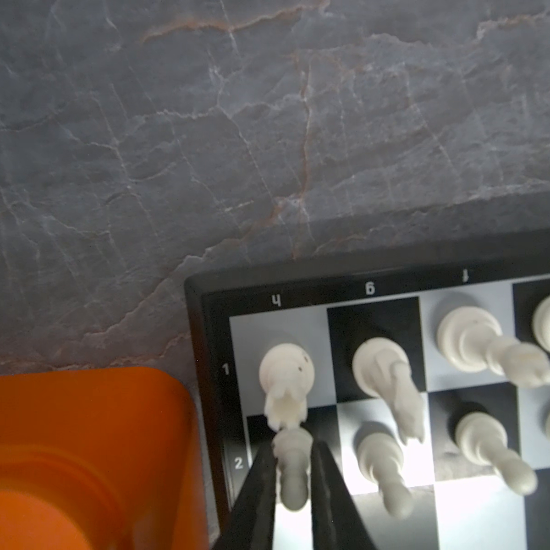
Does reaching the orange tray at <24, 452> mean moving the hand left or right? Left
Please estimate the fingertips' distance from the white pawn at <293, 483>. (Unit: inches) 0.3 in
